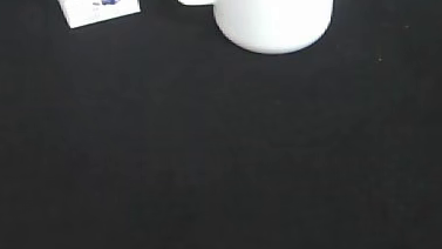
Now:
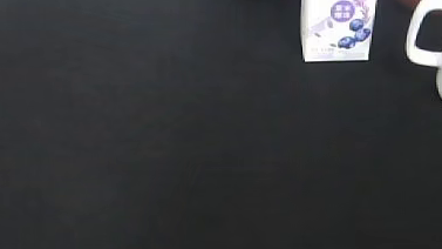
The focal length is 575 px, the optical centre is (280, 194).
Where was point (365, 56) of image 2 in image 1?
[136, 8]
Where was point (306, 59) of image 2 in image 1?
[72, 25]
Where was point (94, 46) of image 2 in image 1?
out of view
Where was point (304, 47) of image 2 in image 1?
[65, 13]
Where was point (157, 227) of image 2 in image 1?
out of view
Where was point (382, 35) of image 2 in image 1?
out of view
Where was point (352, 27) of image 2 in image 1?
out of view
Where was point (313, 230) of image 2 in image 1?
[131, 209]
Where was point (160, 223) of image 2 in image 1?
out of view
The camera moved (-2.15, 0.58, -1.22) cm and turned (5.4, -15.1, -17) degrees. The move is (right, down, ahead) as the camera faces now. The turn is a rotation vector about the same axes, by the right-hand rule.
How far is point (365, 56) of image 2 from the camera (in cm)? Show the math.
Same point in image 1: (136, 8)
Lens distortion: small
With the camera's turn undone = (136, 8) rotated by (-5.4, 15.1, 17) degrees = (340, 58)
Disparity in x = 340 − 365 = -25 px
Pixels from centre = 340 − 280 = 60 px
Depth = (focal length × move right − pixels from centre × move ahead) ÷ disparity = (575 × (-2.15) − 60 × (-1.22)) ÷ (-25) = (-1236.25 − (-73.2)) ÷ (-25) = -1163.05 ÷ (-25) = 46.5 cm
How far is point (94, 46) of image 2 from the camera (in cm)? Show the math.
Same point in image 1: out of view, so can't triangulate
Estimated depth ≈ 48.5 cm
